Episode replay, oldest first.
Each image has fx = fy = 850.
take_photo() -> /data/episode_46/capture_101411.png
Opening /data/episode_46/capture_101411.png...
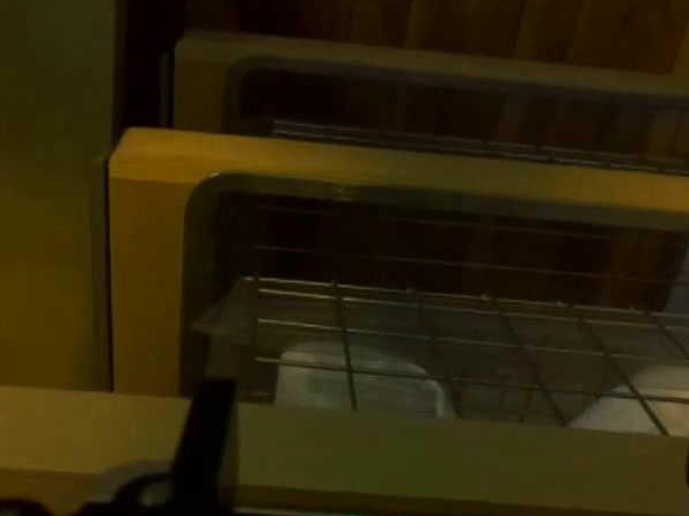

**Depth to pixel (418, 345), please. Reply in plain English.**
Around 14.7 inches.

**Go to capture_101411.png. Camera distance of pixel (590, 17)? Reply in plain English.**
Looks like 36.2 inches.

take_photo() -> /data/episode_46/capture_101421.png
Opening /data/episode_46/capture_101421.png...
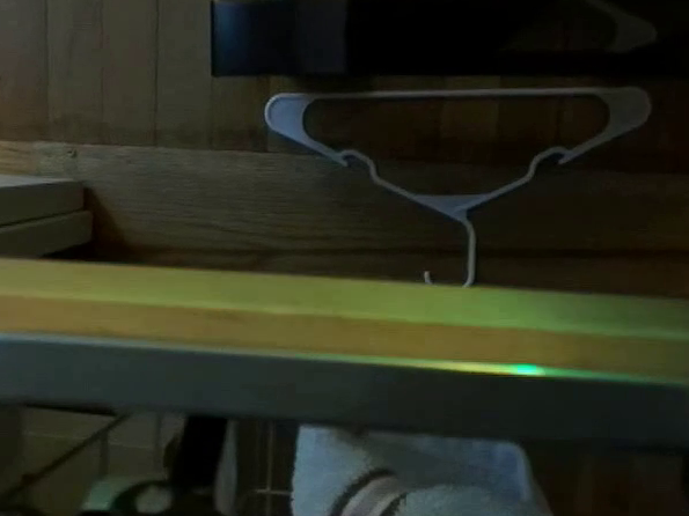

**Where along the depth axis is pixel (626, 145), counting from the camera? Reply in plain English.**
I'd estimate 34.0 inches.

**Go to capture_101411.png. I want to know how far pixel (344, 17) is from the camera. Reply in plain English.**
Looks like 36.1 inches.

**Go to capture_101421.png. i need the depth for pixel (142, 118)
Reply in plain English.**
About 34.7 inches from the camera.

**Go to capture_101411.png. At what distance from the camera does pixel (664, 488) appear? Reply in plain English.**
About 8.7 inches from the camera.

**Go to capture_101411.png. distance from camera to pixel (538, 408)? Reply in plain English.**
Roughly 13.4 inches from the viewpoint.

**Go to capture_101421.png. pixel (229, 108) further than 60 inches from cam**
No

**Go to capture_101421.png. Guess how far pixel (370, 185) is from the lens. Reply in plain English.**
Somewhere near 34.4 inches.

